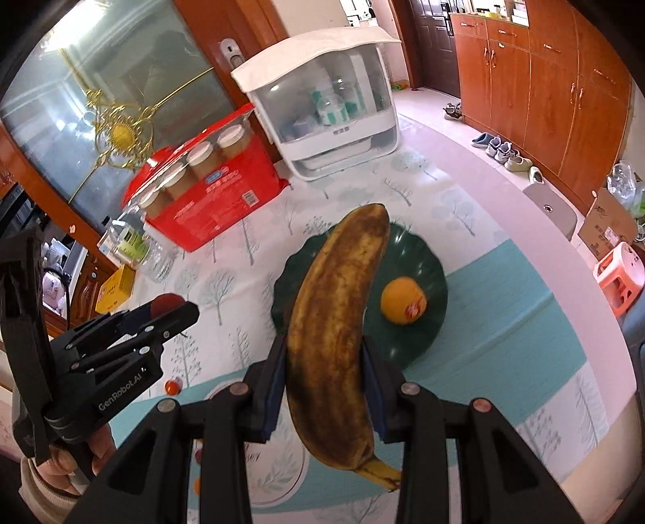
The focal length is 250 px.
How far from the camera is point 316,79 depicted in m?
0.340

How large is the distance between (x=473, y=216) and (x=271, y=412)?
409 millimetres

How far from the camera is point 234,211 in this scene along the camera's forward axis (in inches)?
19.75

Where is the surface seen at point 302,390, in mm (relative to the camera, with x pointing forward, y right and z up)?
(94, -9, -47)

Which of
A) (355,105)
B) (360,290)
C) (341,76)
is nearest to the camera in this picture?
(360,290)

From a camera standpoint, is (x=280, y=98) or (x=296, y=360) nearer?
(x=296, y=360)

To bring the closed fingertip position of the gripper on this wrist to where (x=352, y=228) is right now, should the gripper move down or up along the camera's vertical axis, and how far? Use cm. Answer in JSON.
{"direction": "up", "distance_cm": 6.1}

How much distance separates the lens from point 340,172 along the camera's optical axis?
503 millimetres

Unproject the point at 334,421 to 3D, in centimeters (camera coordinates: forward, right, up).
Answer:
(8.9, 0.5, -5.9)

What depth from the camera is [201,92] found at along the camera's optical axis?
42.7cm

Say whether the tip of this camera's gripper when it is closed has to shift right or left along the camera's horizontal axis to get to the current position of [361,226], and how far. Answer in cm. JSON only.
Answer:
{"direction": "right", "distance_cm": 1.9}

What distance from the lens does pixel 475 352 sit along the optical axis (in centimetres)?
25.3

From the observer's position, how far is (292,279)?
369mm

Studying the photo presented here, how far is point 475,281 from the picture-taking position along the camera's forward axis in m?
0.296

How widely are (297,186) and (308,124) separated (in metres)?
0.151

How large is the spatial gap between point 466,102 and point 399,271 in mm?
2126

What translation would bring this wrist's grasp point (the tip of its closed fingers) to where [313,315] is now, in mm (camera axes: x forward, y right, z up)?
(-23, -5, 20)

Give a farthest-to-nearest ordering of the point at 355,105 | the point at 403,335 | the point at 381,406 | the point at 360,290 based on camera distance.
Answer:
the point at 355,105 > the point at 403,335 > the point at 360,290 > the point at 381,406

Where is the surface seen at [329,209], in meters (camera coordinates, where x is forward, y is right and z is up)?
(0.452, 0.011, 0.128)

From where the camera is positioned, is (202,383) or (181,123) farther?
(181,123)

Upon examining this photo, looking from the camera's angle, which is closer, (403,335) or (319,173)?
(403,335)

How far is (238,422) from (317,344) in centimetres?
4.7

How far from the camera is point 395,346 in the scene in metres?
0.279

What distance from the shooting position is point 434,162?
433 mm

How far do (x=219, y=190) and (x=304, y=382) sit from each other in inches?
17.90

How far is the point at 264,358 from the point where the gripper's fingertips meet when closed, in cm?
24.6

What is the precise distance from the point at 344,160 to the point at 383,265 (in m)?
0.282
